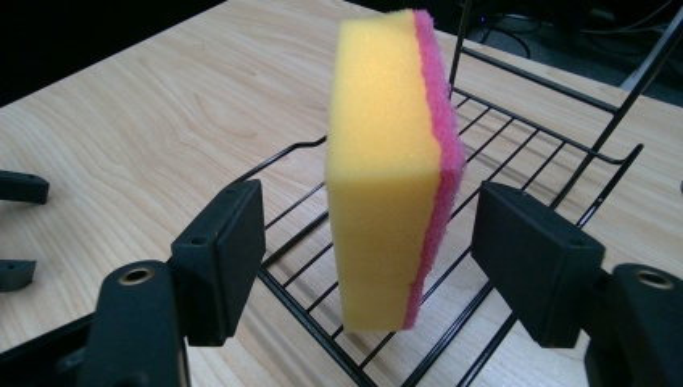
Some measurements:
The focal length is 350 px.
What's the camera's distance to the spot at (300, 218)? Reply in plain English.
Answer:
Roughly 24.3 cm from the viewpoint.
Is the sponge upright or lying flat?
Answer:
Upright
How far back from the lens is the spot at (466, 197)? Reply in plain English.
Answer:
24.3 cm, roughly.
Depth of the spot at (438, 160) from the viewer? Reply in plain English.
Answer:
7.0 cm from the camera.
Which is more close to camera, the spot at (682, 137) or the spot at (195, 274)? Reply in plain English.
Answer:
The spot at (195, 274) is in front.
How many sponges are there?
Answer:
One
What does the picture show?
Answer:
A yellow and pink sponge stands on a black wire rack on a wooden-looking table, between the black jaws of a gripper.
